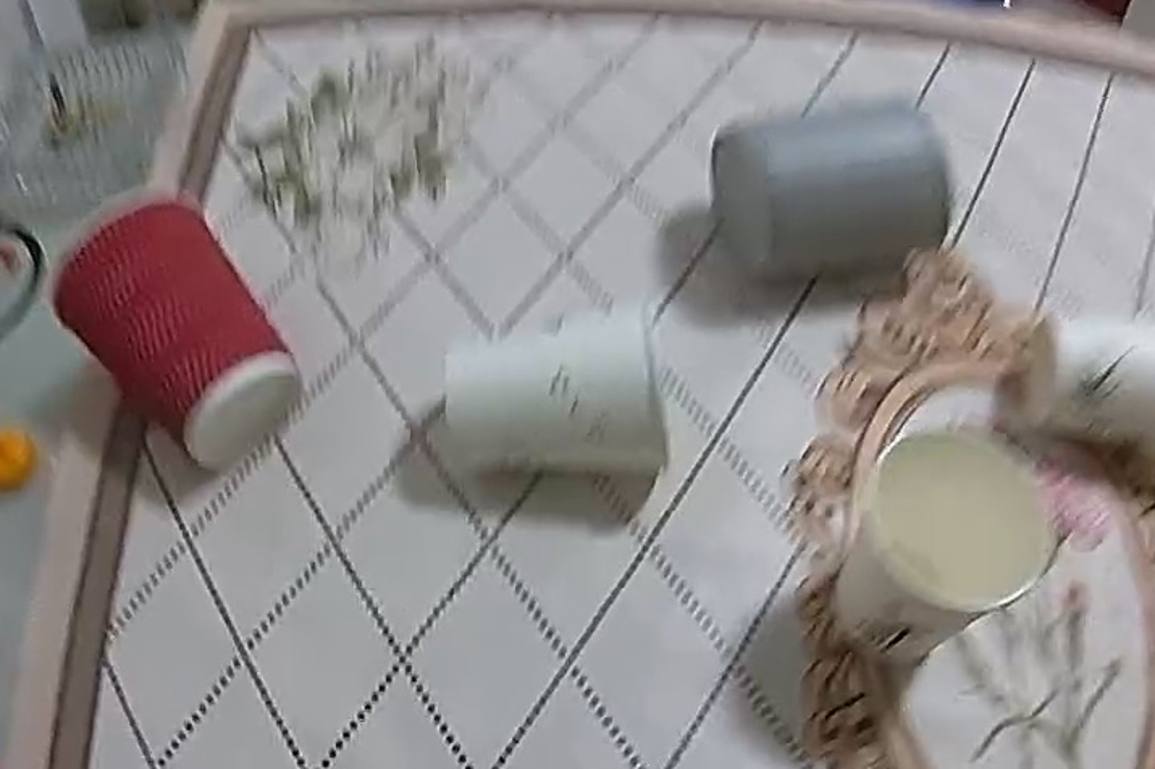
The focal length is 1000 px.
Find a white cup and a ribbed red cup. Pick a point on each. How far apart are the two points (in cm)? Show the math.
White cup: pixel (952, 529), depth ≈ 32.6 cm
Ribbed red cup: pixel (154, 296), depth ≈ 40.8 cm
Offset in the image plane ≈ 32.5 cm
Depth offset = 40.8 − 32.6 = 8.2 cm
Distance = √(offset in the image plane² + depth offset²) = √(32.5² + 8.2²) = 33.5 cm
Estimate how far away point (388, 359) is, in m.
0.472
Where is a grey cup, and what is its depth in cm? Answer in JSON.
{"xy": [818, 194], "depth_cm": 41.8}
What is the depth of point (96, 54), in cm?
58.1
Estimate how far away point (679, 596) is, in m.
0.410
